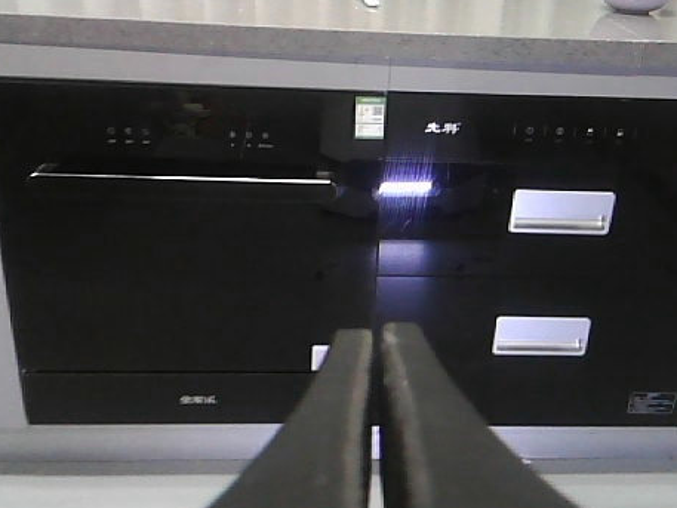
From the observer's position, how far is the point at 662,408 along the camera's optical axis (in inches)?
52.76

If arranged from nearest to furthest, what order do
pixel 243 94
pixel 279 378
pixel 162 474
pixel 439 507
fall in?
pixel 439 507
pixel 243 94
pixel 279 378
pixel 162 474

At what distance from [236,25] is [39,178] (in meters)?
0.368

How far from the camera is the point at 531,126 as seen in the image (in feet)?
3.498

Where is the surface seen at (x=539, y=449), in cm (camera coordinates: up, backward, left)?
(-36.1, -138.8, -37.4)

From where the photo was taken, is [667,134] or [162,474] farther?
[162,474]

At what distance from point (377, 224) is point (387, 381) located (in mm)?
1038

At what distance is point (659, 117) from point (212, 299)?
748mm

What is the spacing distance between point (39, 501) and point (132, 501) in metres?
0.156

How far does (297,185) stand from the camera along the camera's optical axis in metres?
1.100

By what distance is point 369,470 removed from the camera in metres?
0.099

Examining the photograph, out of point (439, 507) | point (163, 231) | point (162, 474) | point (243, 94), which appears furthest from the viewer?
point (162, 474)

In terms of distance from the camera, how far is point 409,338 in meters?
0.114

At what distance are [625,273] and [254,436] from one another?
2.298 ft

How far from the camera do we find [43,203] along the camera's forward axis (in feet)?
3.656

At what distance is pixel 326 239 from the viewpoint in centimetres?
114.8

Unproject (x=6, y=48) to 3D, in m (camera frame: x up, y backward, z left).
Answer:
(0.282, -1.010, 0.452)

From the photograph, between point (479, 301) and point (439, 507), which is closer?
point (439, 507)

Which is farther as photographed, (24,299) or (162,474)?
(162,474)

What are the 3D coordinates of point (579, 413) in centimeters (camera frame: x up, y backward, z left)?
(-28.7, -134.1, -43.5)

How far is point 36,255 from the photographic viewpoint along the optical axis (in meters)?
1.155

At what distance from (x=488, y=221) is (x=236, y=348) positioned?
18.34 inches

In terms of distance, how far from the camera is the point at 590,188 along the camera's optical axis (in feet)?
3.671
